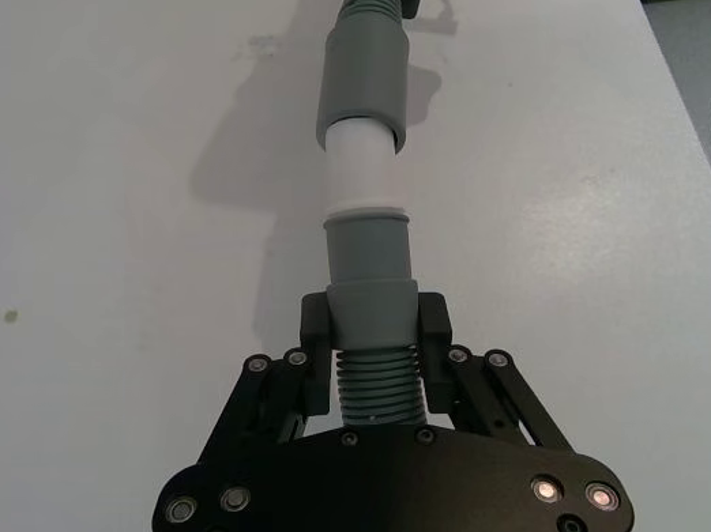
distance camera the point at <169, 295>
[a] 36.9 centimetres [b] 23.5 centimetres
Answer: [b]
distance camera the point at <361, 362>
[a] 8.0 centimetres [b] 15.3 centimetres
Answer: [b]
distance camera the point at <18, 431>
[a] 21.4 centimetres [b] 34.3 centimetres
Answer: [a]
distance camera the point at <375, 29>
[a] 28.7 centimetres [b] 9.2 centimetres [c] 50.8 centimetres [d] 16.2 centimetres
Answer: [d]
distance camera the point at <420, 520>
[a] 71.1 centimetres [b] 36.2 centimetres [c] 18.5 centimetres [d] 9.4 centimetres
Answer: [d]
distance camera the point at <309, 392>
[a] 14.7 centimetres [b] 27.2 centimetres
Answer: [a]
